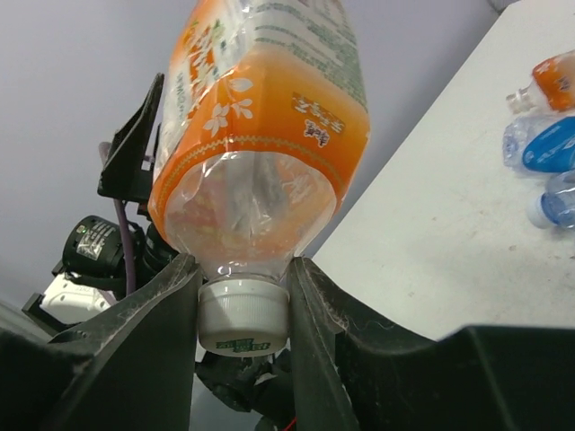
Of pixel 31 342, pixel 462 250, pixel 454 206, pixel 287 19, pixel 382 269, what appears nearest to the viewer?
pixel 31 342

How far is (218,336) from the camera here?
0.387 ft

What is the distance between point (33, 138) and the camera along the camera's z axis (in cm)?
63.0

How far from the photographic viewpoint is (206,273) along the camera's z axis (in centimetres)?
13.3

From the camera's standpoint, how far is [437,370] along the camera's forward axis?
0.129 feet

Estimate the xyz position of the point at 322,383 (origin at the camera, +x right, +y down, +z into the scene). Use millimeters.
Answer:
(7, 33, 78)

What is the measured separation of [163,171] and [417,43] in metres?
0.786

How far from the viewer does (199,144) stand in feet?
0.426

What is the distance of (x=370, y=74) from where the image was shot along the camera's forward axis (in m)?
0.777

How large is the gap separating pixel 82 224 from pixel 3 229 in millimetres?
442

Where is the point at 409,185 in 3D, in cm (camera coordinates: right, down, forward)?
(20.0, -5.0, 66.5)

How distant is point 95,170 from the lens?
66.8 cm

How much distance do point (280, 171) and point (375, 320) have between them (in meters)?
0.062

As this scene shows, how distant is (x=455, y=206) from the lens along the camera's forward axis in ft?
1.790

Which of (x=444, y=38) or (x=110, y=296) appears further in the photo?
(x=444, y=38)

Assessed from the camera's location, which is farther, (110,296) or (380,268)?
(380,268)

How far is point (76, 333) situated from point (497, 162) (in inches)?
22.28

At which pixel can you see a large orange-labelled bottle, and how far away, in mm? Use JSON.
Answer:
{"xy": [260, 100], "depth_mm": 130}
